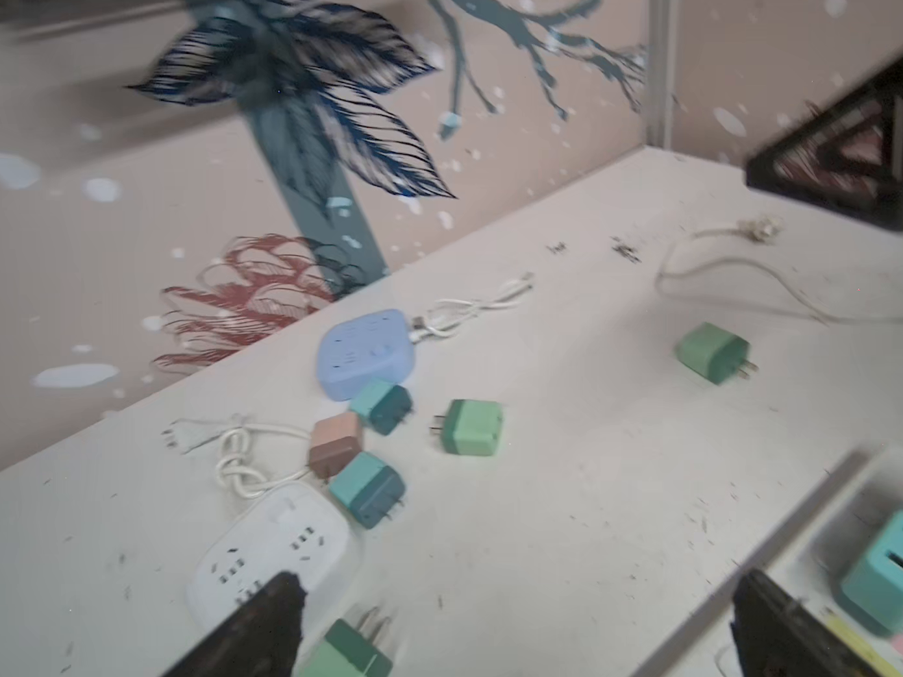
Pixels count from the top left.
Trading the positions of the green plug at pixel (714,352) and the teal plug at pixel (381,403), which of them, the teal plug at pixel (381,403) or the green plug at pixel (714,352), moves to the right? The teal plug
If I widen the canvas only on the side opposite where the teal plug at pixel (381,403) lies relative to the gripper, do I extend the left or right edge? Right
